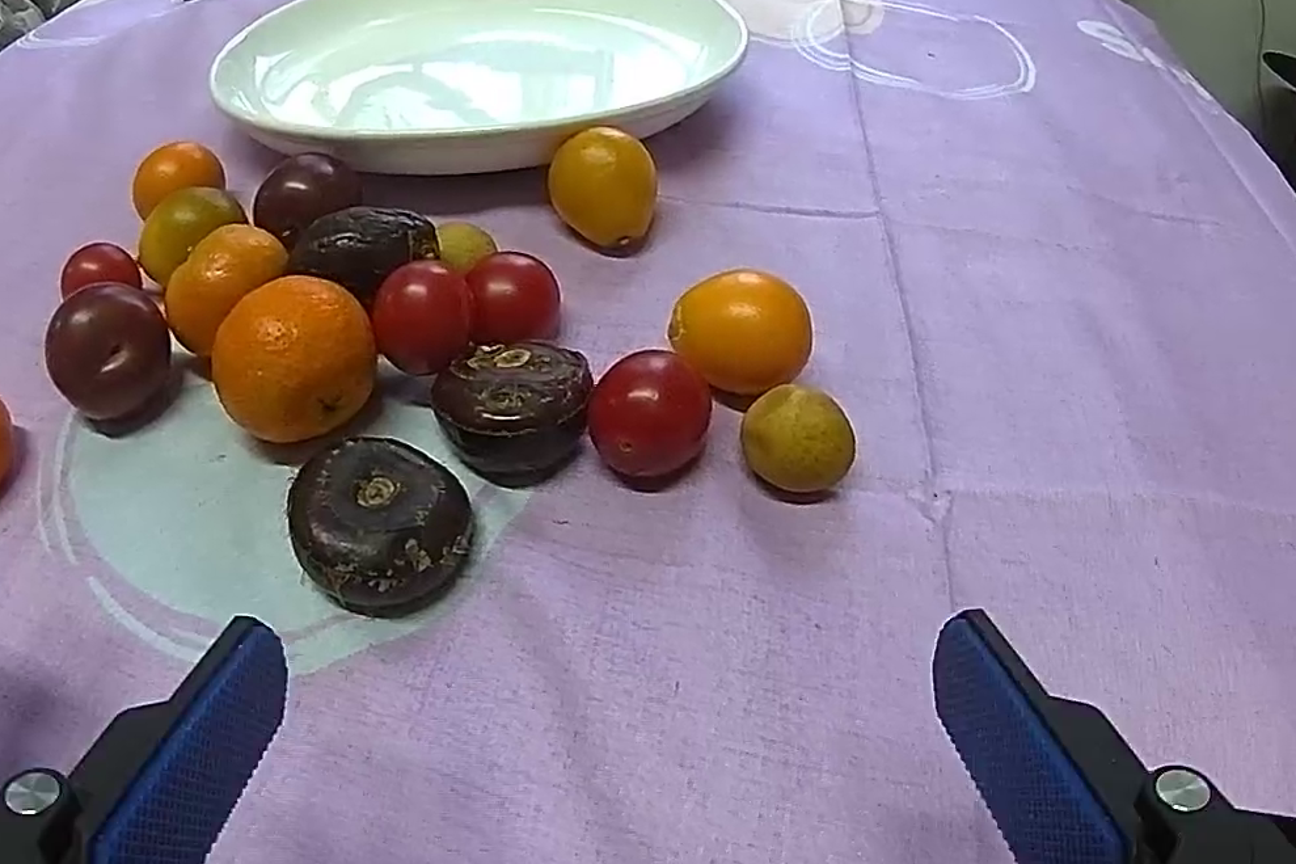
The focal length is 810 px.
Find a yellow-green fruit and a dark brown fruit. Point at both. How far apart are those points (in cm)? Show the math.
Yellow-green fruit: pixel (794, 432), depth ≈ 19.2 cm
Dark brown fruit: pixel (380, 521), depth ≈ 17.2 cm
Offset in the image plane ≈ 9.7 cm
Depth offset = 19.2 - 17.2 = 2.0 cm
Distance = √(offset in the image plane² + depth offset²) = √(9.7² + 2.0²) = 9.9 cm
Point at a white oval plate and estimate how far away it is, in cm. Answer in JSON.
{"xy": [460, 66], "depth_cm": 38.5}
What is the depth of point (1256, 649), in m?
0.16
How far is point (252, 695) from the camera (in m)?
0.10
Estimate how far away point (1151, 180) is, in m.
0.33
